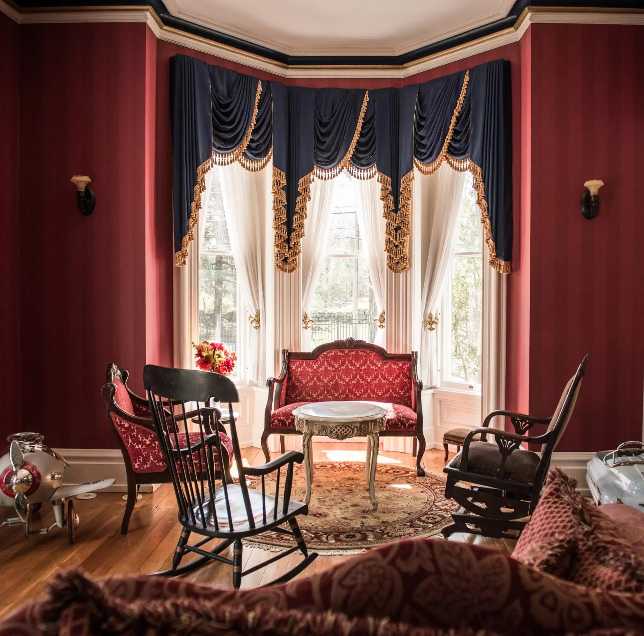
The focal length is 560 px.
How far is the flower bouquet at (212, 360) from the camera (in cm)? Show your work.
Edges: (193, 347), (236, 358)
Actual span ~ 36.1 cm
Span in the image = sqrt((236 - 193)**2 + (358 - 347)**2) = 44 px
Distance = focal length * actual span / span in the image = 560 * 36.1 / 44 = 459.5 cm
